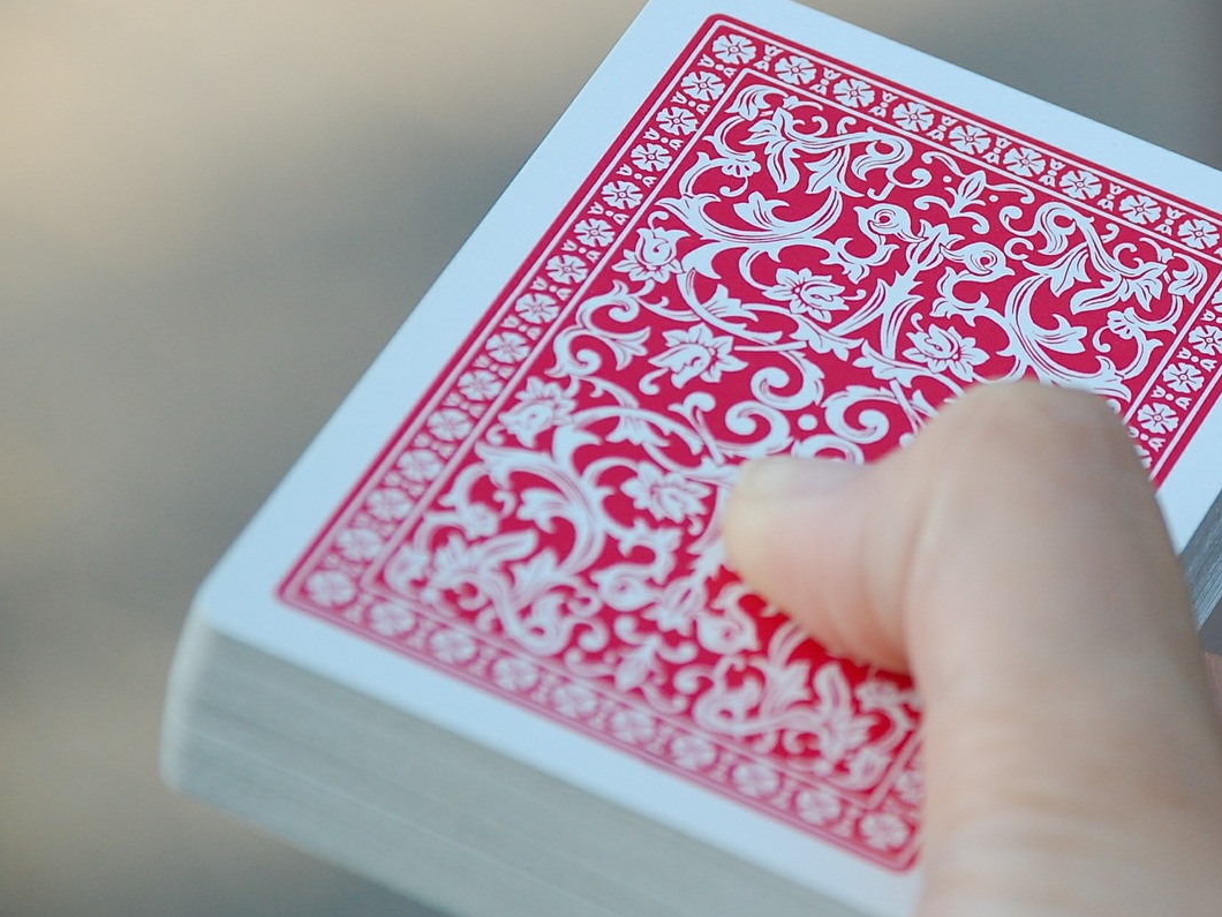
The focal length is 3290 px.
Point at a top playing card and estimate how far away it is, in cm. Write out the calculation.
Location: (754, 344)
Endpoints: (338, 628), (1170, 158)
Size in the image = sqrt((1170 - 338)^2 + (628 - 158)^2) = 956 px
True size ≈ 7.9 cm
Distance from the camera = focal length * true size / size in the image = 3290 * 7.9 / 956 = 27.2 cm
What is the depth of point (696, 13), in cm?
29.2
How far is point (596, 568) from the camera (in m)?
0.258
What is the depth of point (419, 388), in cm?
26.5
